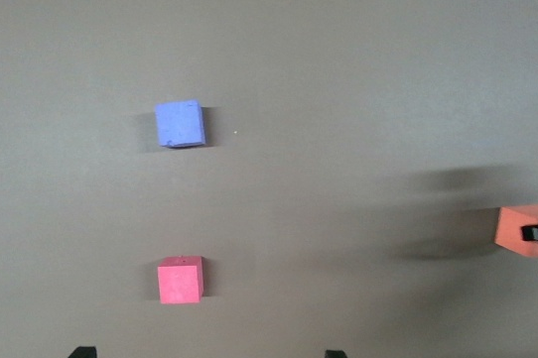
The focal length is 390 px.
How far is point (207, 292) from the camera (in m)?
0.646
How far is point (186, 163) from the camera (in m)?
0.614
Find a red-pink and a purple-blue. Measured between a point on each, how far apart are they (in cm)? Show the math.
Red-pink: at (180, 280), depth ≈ 58.4 cm
Purple-blue: at (180, 123), depth ≈ 54.8 cm
Difference in the image plane ≈ 22.8 cm
Depth difference = 58.4 - 54.8 = 3.6 cm
Total distance = sqrt(difference in the image plane^2 + depth difference^2) = sqrt(22.8^2 + 3.6^2) = 23.1 cm
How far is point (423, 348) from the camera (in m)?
0.651
